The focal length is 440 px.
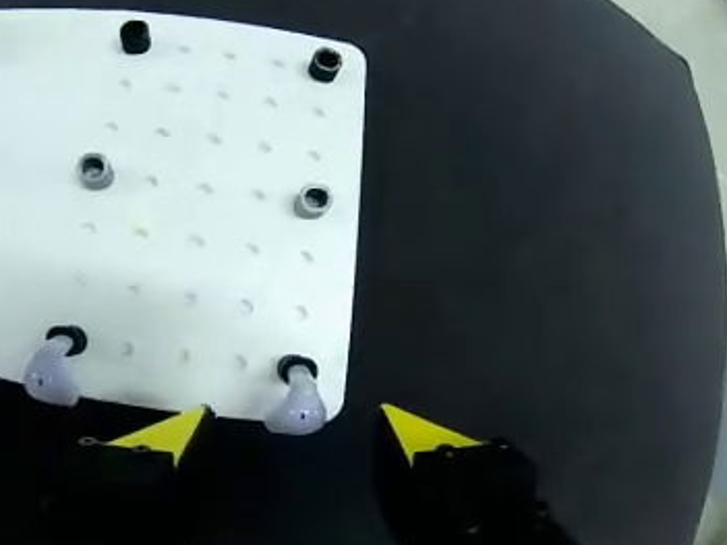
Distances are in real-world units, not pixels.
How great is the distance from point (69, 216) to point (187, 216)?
45mm

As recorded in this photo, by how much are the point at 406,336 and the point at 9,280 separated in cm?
15.5

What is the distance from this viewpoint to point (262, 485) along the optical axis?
0.482 ft

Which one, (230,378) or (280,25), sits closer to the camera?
(230,378)

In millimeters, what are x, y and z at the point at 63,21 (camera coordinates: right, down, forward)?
(-128, -111, 135)

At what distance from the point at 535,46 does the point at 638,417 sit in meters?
0.24

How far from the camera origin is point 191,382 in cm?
14.0

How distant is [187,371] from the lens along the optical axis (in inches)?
5.51

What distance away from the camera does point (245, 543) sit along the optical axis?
0.14 metres

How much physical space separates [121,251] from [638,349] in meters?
0.28

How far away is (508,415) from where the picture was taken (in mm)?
188

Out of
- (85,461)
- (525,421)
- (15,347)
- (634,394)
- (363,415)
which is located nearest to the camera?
(85,461)

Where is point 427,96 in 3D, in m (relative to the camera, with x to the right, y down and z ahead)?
(0.032, -0.083, 0.196)

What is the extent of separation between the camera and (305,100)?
0.17 metres

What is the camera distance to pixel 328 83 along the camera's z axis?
174 millimetres

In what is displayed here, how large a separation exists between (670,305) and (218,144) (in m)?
0.29

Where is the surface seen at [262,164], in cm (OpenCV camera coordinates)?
(-3.8, -4.1, 15.9)

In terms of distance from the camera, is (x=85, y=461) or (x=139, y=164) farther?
(x=139, y=164)

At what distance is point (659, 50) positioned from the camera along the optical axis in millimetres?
312

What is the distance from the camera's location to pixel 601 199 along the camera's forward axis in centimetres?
23.1

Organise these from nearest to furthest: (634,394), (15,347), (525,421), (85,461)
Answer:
(85,461)
(15,347)
(525,421)
(634,394)

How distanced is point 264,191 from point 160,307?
57 mm

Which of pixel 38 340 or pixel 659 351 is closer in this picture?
pixel 38 340
